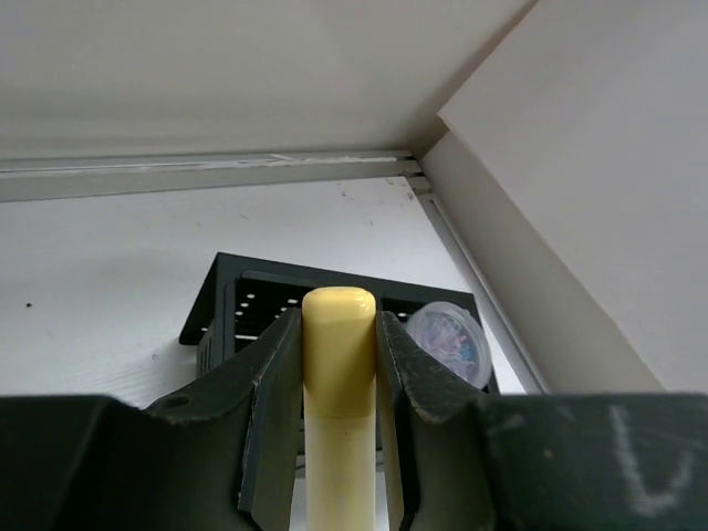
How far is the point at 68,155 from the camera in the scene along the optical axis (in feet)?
1.226

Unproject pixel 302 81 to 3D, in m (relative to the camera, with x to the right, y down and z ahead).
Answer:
(-0.053, -0.185, 0.419)

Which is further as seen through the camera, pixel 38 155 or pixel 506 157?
pixel 506 157

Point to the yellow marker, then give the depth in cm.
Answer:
(340, 444), 13.8 cm

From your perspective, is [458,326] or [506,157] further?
[506,157]

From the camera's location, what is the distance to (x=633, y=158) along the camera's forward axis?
1.377 ft

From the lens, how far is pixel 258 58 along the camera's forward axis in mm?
368

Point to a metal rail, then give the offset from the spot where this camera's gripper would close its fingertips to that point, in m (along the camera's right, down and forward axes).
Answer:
[222, 170], offset (-0.131, -0.119, 0.290)

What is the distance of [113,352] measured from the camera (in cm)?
30.8

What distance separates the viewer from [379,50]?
42.3 cm

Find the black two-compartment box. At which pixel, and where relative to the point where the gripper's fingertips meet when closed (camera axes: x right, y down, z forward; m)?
(249, 290), offset (-0.056, -0.006, 0.099)

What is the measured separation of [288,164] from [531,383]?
0.385 m

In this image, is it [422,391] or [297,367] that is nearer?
[422,391]

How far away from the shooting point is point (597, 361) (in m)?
0.486

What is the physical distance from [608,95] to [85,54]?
1.503 ft

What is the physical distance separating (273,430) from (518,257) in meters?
0.504

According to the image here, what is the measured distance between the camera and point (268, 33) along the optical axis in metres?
0.350

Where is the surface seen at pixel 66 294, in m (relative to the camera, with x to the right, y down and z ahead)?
(-0.210, 0.017, 0.311)

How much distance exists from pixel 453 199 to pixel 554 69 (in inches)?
7.96

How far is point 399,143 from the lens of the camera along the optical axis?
61.2cm
